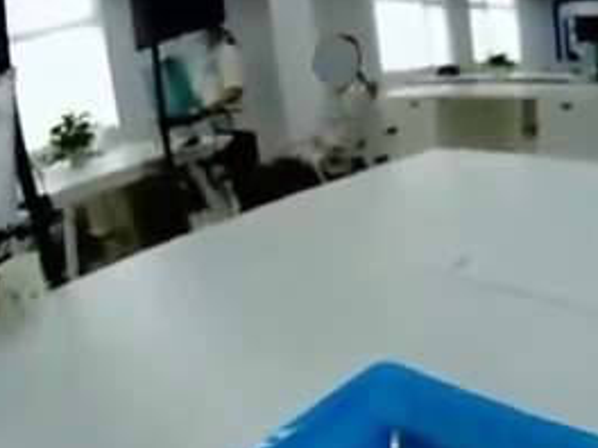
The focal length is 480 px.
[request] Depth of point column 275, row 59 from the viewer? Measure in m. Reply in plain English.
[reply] About 4.71 meters from the camera.
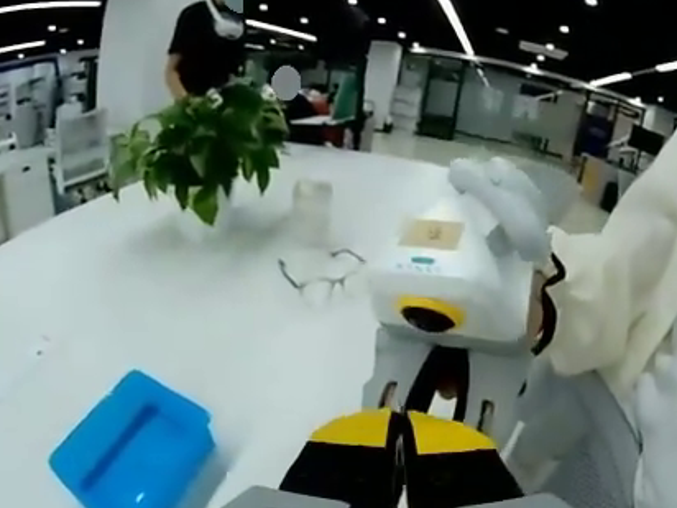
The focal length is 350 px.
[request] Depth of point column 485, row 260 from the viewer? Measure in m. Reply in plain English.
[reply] About 0.12 meters from the camera.
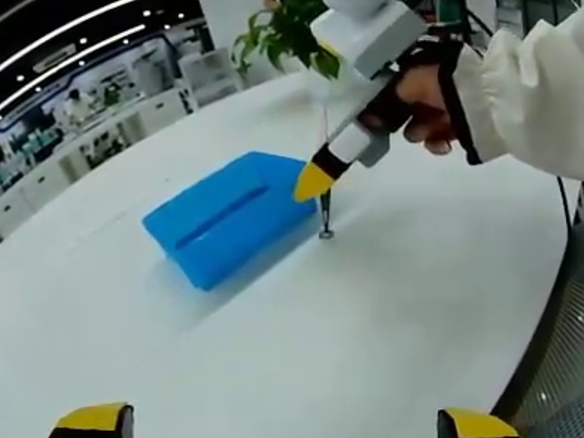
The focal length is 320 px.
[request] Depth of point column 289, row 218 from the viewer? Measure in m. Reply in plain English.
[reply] About 0.32 meters from the camera.
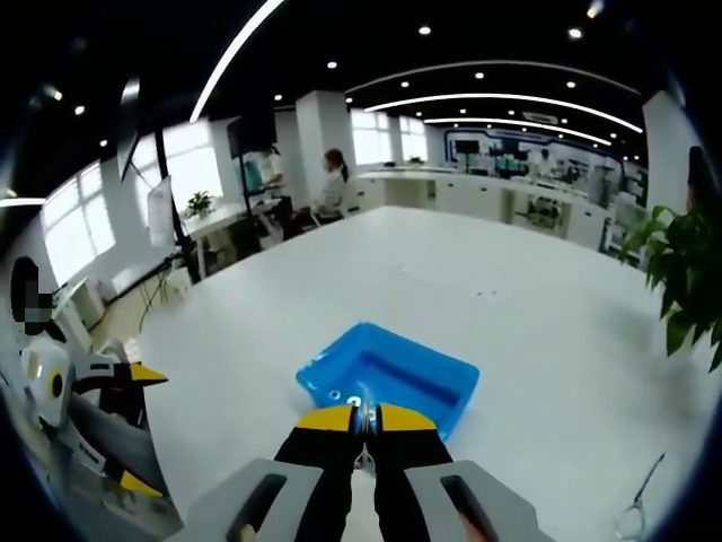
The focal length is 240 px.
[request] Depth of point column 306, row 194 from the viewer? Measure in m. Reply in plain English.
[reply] About 4.63 meters from the camera.
